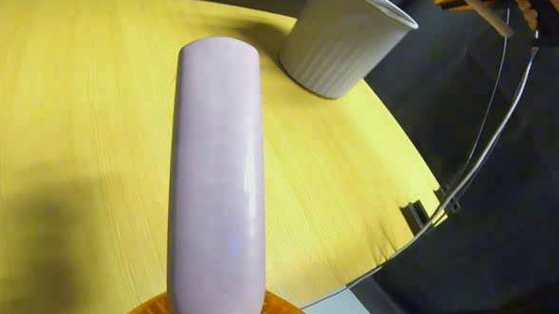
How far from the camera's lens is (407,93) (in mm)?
867

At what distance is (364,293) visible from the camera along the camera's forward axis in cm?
122.7

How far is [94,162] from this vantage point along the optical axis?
28.9cm

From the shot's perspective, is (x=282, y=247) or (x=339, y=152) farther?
(x=339, y=152)

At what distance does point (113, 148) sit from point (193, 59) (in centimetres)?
24.2

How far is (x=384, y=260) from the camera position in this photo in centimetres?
42.5

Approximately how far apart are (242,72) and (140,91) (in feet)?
1.03

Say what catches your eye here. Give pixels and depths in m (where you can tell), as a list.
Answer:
- small broom [217, 187]: 0.110 m
- garbage bin [342, 32]: 0.489 m
- cable [498, 132]

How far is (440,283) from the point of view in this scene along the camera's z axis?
36.71 inches

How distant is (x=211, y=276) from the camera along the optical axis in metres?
0.10

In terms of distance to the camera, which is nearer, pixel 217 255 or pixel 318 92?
pixel 217 255

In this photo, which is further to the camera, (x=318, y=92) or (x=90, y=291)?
(x=318, y=92)

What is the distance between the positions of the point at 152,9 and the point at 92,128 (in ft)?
1.24

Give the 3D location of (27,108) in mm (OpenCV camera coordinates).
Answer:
(-301, -70, 273)

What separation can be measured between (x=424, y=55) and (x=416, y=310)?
3.477 ft

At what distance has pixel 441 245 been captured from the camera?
914 mm

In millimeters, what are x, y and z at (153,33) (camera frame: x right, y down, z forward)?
(-216, -254, 472)

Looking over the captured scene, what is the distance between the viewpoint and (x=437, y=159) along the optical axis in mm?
849
